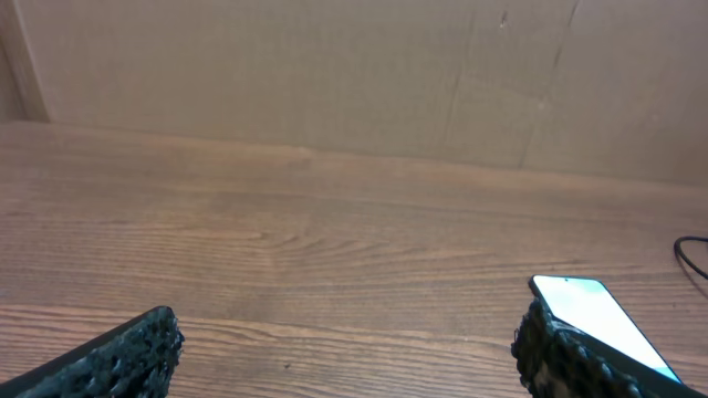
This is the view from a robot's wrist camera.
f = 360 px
fingertip advance needed to reach the phone at pixel <583, 305>	19 cm.
side offset from the jaws to the phone at pixel <583, 305>	Right: 22 cm.
